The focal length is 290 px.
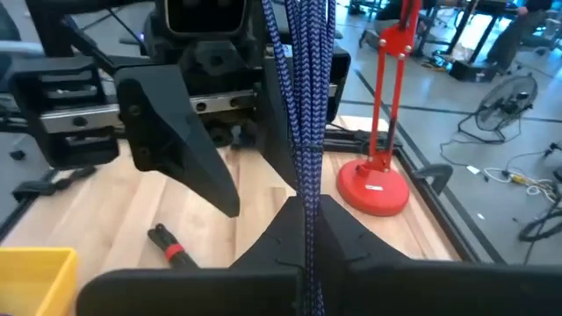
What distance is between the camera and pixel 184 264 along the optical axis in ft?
1.282

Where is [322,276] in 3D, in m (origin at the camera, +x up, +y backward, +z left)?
(-0.034, -0.082, -0.013)

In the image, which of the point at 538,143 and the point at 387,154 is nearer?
the point at 387,154

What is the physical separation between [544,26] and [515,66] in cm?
57.9

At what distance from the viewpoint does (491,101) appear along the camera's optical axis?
262.6 cm

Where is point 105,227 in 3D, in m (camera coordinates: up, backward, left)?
(-0.108, -0.448, 0.275)

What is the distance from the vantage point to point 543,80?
4144 mm

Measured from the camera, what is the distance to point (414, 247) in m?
0.493

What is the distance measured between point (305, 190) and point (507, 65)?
525.8 centimetres

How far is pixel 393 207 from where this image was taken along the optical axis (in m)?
0.539

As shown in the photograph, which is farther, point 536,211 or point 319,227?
point 536,211

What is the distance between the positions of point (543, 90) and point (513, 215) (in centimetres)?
313.9

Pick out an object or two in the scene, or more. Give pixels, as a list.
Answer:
- cable (306, 96)

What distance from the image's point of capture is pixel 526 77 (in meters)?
2.471

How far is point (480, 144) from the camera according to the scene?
261.5 centimetres

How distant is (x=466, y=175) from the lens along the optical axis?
219.2 cm

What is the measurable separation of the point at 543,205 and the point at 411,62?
3011mm

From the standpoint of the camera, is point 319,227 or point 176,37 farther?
point 176,37
